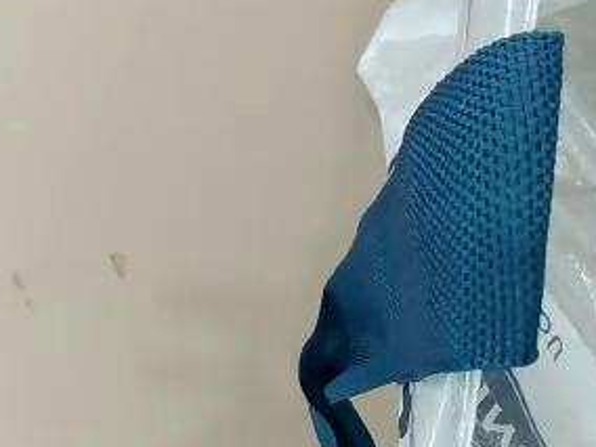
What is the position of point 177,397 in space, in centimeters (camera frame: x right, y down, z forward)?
(-6.3, 8.6, 37.4)

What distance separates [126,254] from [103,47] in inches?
4.51

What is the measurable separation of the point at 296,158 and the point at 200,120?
0.179 feet

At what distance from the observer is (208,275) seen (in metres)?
0.379

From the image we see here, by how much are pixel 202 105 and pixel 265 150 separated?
0.042 meters

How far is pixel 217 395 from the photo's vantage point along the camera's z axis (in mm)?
372

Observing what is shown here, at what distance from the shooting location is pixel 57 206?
395 millimetres

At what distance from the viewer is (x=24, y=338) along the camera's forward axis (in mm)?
389

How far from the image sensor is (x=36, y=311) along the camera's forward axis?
0.390 metres

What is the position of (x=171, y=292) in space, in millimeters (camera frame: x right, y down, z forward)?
(-65, 34, 381)

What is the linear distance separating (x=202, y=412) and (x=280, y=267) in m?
0.083

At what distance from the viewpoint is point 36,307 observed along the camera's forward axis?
1.279 feet

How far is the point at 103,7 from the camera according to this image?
0.405 meters

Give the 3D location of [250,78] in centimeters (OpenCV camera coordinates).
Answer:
(-2.5, -7.5, 38.8)

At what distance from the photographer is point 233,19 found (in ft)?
1.291

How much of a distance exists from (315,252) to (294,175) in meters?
0.040

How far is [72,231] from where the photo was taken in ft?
1.285

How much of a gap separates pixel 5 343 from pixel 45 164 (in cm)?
9.7
